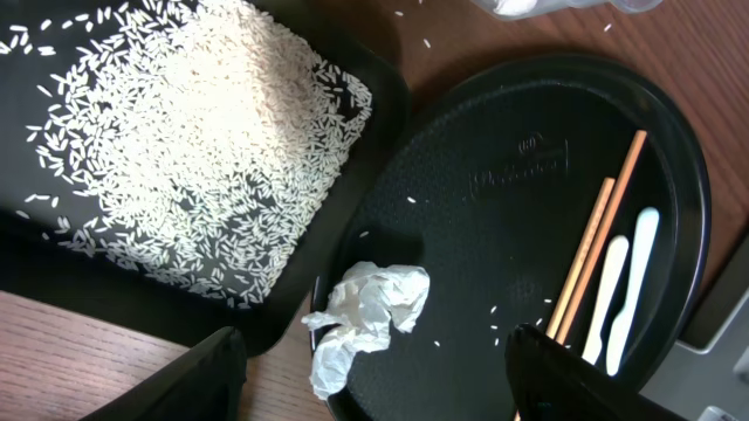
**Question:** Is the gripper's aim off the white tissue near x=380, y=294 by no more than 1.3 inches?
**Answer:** No.

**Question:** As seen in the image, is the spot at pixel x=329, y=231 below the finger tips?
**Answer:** No.

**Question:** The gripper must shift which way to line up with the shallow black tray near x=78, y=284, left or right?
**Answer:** Left.

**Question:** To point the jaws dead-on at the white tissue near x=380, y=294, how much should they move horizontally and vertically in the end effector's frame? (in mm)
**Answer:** Right by 4 millimeters, down by 81 millimeters.

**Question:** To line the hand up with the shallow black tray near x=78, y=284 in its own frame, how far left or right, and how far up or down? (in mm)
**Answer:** Left by 159 millimeters, down by 51 millimeters.

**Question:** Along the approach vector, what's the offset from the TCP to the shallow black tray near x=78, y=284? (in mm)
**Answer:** 93 millimeters.

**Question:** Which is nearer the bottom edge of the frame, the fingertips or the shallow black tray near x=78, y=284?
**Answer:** The fingertips.

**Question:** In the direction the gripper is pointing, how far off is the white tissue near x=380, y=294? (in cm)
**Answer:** 12.4 centimeters.

